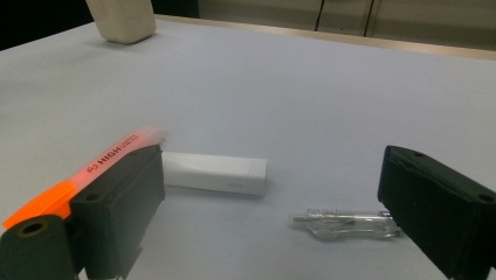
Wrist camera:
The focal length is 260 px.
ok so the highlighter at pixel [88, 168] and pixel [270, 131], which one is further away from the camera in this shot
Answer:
pixel [270, 131]
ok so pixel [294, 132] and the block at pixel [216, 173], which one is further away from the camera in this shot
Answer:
pixel [294, 132]
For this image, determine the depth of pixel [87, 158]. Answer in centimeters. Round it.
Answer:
22 cm
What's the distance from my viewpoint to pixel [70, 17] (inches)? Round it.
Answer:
29 in
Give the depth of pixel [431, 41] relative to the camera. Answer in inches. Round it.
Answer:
50 in
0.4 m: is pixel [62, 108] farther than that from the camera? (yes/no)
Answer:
no
